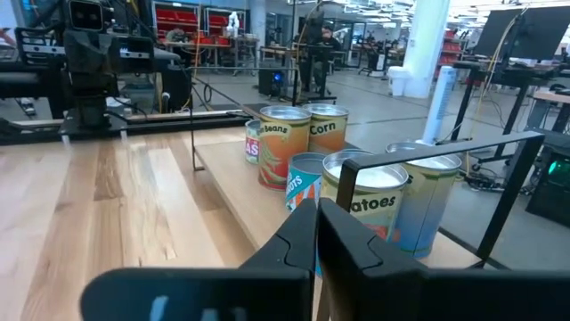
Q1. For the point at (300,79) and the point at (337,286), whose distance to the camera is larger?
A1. The point at (300,79)

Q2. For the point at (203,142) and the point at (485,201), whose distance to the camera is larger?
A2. The point at (485,201)

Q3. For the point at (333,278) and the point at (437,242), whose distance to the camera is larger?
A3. The point at (437,242)

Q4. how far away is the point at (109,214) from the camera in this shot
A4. 385 mm

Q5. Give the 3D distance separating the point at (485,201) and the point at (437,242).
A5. 2322 mm

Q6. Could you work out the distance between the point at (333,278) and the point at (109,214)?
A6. 400 mm

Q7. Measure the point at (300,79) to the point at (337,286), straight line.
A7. 5080 mm

